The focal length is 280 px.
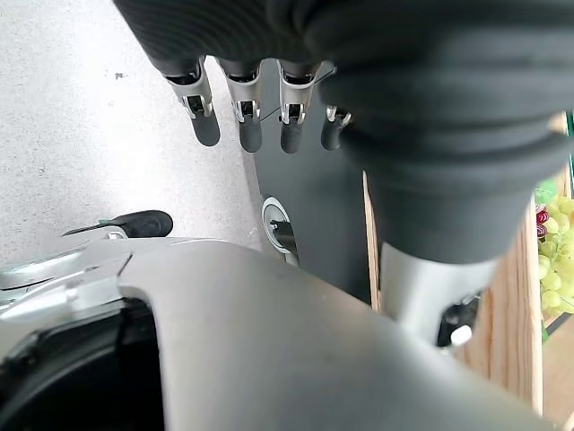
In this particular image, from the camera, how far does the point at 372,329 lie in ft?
0.23

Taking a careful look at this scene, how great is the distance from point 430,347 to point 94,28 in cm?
76.0

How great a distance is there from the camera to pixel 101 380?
0.07 metres

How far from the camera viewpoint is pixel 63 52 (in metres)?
0.52

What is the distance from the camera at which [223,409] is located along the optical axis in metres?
0.05

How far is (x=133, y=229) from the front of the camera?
48.7 cm

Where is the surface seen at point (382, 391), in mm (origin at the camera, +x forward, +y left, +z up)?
(55, -18, -32)

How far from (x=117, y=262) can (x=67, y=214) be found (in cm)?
57.0

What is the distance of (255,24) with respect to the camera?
6.7 centimetres

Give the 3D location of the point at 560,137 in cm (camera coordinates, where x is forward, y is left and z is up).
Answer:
(5.1, -4.9, 1.7)

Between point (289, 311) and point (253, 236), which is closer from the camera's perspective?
point (289, 311)

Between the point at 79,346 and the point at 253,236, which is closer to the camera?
the point at 79,346

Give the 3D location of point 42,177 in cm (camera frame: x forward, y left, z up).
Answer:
(51.1, 45.6, 9.9)

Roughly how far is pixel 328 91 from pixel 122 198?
61.9 centimetres

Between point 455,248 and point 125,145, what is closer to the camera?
point 455,248

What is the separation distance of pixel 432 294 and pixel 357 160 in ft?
0.12

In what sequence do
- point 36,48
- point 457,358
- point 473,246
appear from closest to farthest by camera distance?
point 473,246
point 457,358
point 36,48

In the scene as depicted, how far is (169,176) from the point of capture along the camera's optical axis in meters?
0.61

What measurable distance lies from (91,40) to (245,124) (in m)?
0.59

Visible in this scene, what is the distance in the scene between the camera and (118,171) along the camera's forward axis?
0.57 metres

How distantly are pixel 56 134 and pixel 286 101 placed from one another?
1.868 feet

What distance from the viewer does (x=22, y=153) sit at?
0.50 metres

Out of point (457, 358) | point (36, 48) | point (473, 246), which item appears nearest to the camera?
point (473, 246)
